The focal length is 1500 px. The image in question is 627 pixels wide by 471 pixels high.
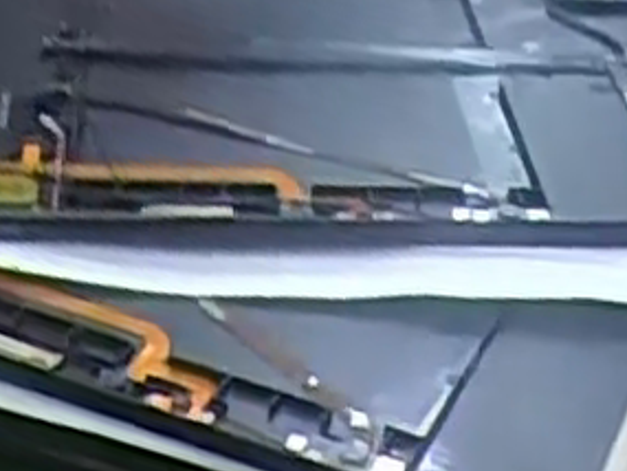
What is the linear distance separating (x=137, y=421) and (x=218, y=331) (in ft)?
0.121

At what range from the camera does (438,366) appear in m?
0.314

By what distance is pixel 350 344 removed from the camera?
1.040 ft

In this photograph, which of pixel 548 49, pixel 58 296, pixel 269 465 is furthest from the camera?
pixel 548 49

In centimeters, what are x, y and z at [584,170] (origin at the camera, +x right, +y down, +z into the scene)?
(6.7, -1.6, 36.9)

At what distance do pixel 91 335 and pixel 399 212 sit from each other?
0.077 meters

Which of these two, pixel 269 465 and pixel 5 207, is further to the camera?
pixel 5 207

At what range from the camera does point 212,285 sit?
0.331 m

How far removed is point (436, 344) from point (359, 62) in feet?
0.378

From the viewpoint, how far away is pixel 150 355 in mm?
312

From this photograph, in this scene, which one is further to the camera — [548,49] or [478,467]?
[548,49]

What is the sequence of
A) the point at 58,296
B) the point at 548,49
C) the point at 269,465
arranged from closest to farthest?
the point at 269,465, the point at 58,296, the point at 548,49

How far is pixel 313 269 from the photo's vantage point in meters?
0.336

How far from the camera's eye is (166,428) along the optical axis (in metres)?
0.292

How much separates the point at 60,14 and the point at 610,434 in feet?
0.646

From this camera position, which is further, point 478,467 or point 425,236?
point 425,236

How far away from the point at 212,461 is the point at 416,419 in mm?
41

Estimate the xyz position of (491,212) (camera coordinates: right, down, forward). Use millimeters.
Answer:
(42, -5, 352)

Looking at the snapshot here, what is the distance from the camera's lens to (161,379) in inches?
11.99

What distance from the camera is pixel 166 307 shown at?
0.326 m

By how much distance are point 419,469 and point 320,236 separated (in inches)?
2.72

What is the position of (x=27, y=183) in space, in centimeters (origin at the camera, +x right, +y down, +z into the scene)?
(-6.4, -1.2, 34.7)

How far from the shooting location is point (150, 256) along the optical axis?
332 mm
